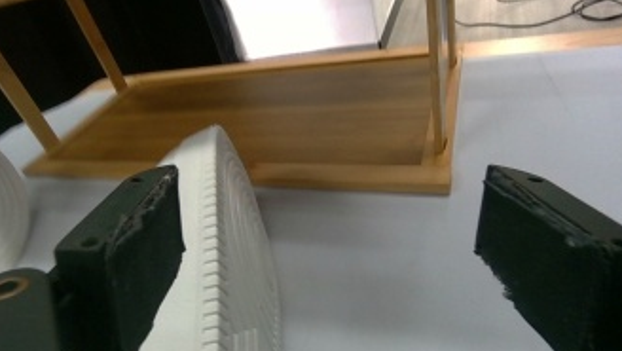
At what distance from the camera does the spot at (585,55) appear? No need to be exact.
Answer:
38 cm
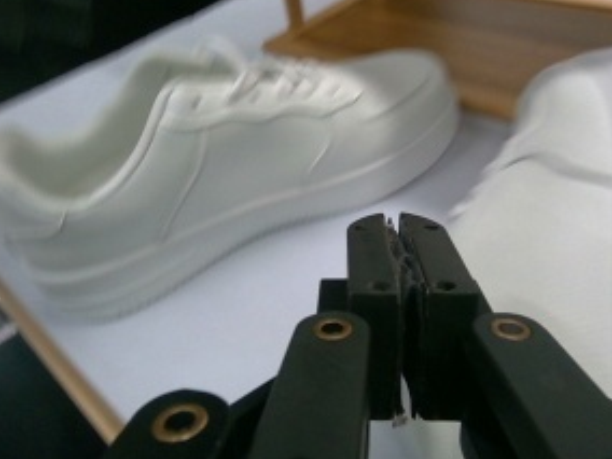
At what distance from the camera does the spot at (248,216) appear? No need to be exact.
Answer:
27 cm
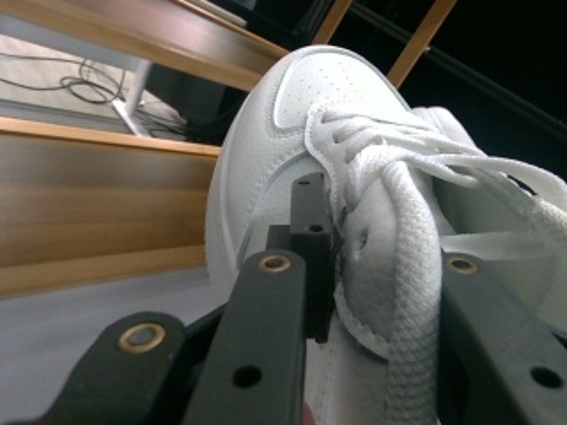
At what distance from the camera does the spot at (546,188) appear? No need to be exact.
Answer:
11 cm
